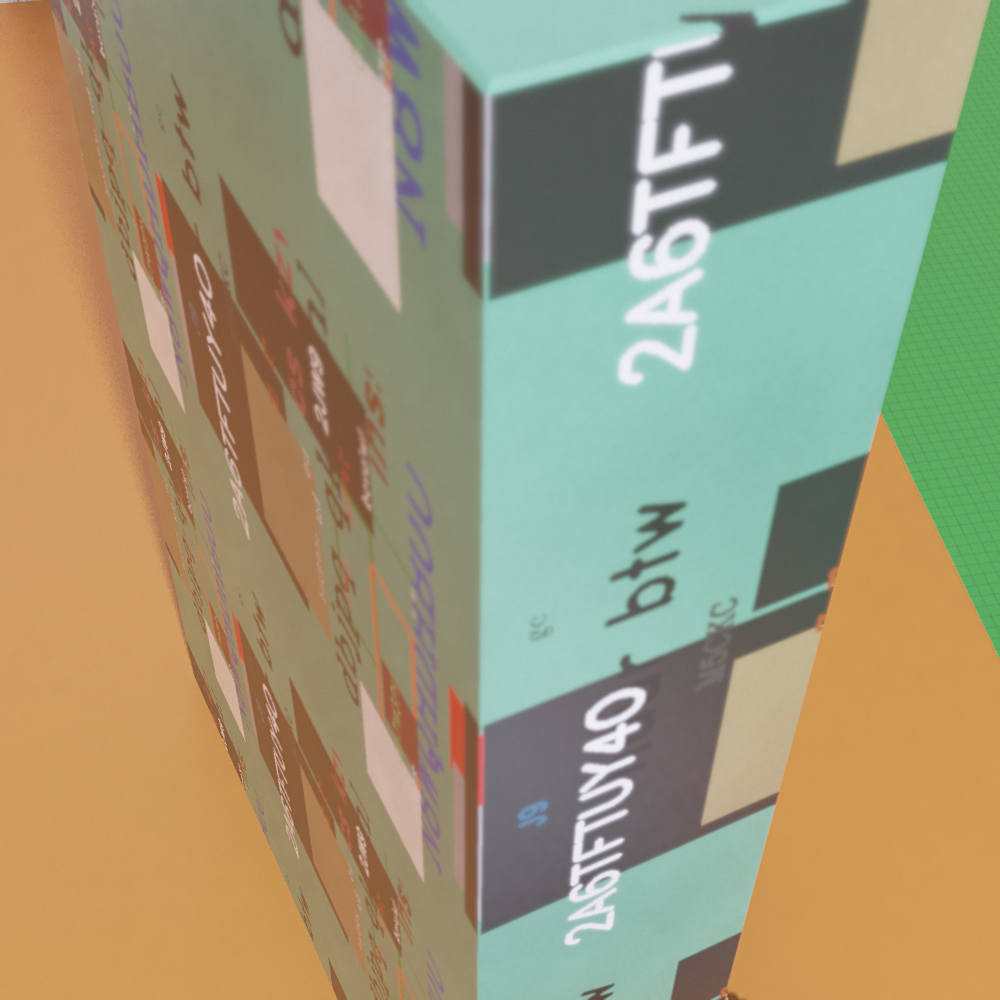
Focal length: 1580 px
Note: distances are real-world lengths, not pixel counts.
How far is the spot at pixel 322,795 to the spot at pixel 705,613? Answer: It comes to 142 mm.
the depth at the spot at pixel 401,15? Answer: Approximately 132 mm.
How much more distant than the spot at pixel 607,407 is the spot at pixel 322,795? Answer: Roughly 156 mm farther from the camera.
